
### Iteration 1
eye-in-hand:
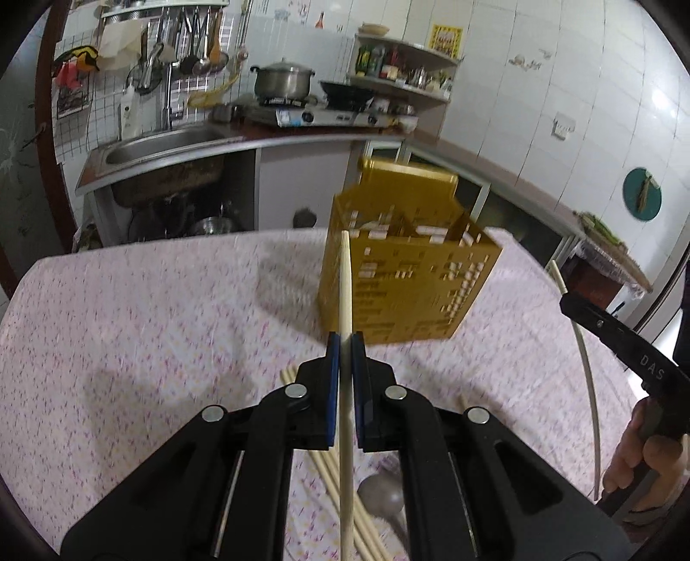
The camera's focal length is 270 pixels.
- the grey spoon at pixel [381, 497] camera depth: 154 mm.
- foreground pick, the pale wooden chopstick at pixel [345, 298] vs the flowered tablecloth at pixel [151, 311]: The pale wooden chopstick.
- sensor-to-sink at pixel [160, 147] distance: 717 mm.
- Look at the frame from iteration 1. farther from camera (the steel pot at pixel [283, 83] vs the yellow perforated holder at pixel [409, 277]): The steel pot.

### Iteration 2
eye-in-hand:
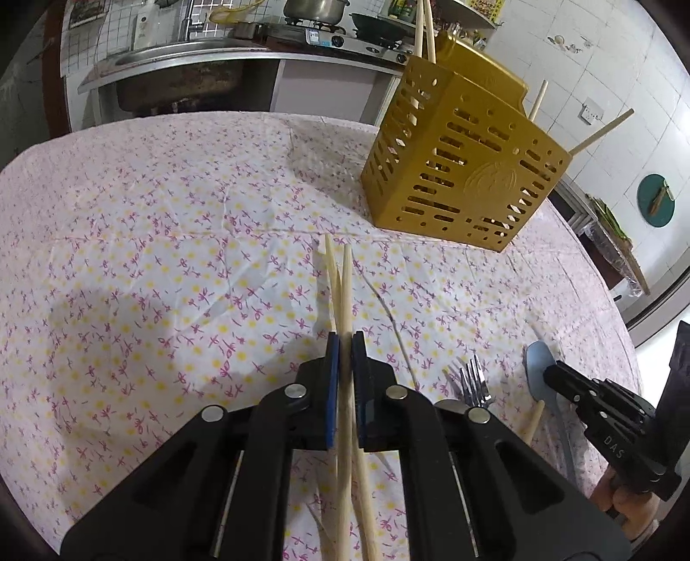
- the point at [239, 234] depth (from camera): 157 mm.

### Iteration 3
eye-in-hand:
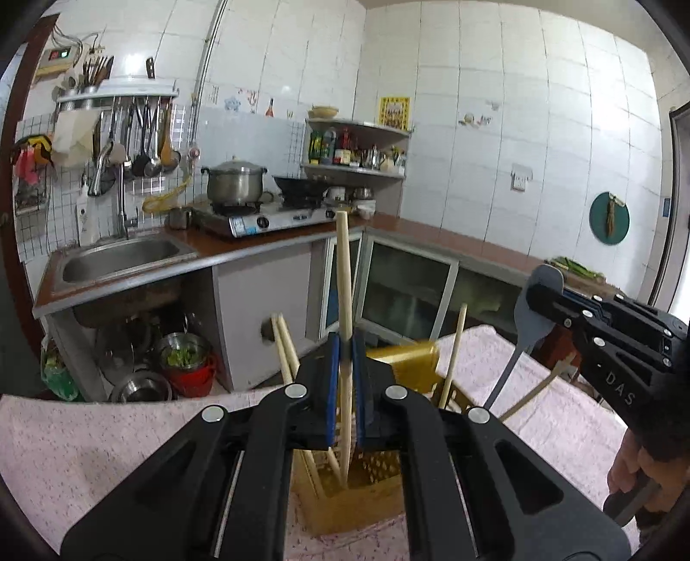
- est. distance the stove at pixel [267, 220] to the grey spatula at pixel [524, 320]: 973 mm.
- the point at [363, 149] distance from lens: 1778 mm.
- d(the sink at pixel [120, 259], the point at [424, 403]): 1036 mm.
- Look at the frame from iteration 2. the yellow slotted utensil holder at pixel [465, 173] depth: 168 mm.
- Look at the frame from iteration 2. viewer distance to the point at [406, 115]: 163 mm.
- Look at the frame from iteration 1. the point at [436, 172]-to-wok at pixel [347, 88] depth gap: 874 mm.
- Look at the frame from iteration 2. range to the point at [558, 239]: 340 mm.
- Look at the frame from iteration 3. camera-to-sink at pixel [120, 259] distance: 698 mm.
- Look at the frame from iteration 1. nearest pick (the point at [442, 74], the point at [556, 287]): The point at [556, 287].
